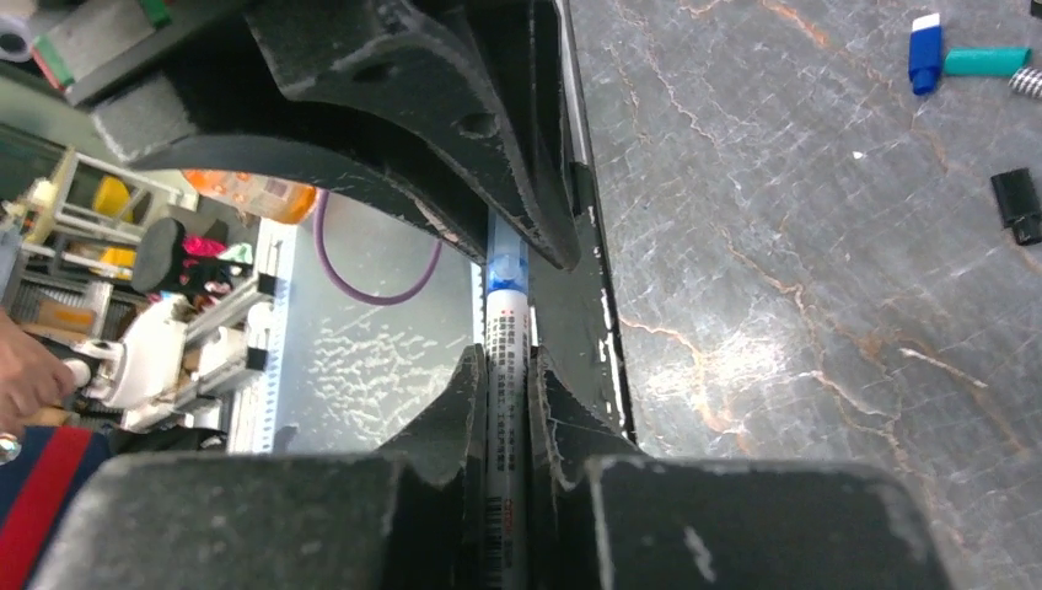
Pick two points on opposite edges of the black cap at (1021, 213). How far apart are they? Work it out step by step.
Actual size ≈ 3.4 cm
Edges: (1009, 171), (1030, 244)
Apparent size = √((1030 − 1009)² + (244 − 171)²) = 76 px
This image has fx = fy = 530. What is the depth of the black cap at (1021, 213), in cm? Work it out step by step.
Distance = focal length × actual size / apparent size = 530 × 3.4 / 76 = 23.7 cm
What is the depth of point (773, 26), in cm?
34.3
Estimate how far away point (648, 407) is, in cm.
32.9
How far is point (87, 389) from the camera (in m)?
0.800
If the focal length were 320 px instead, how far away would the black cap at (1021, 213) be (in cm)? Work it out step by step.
Distance = focal length × actual size / apparent size = 320 × 3.4 / 76 = 14.3 cm
